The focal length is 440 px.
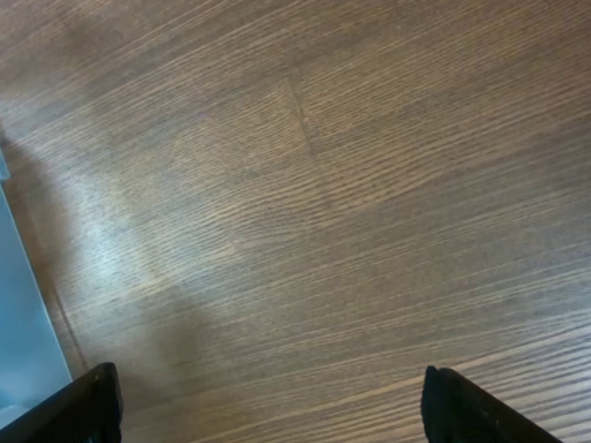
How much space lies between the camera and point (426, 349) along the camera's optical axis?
0.29 metres

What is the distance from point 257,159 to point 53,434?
0.820 feet

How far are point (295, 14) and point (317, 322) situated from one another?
0.686 ft

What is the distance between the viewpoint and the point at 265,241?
30.7cm

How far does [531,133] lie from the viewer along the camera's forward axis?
272mm

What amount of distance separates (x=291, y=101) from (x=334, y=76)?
0.03 meters

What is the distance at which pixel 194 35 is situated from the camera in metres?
0.30

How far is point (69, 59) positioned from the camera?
12.65 inches

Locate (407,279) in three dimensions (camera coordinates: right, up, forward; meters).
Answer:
(0.074, -0.039, 0.292)

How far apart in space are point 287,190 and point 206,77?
98 mm

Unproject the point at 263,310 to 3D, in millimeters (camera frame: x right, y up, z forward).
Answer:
(-23, -64, 312)

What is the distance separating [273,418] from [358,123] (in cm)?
21.8

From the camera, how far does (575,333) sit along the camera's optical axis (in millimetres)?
277

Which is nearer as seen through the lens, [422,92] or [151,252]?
[422,92]

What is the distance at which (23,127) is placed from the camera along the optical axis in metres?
0.33

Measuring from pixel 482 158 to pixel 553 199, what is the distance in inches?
1.96

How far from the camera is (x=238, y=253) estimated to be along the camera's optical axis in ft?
1.02

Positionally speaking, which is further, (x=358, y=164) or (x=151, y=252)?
(x=151, y=252)

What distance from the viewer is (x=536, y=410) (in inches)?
11.23

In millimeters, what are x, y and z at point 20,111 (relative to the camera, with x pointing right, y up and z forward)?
(-214, 86, 332)

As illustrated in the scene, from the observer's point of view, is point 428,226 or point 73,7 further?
point 73,7
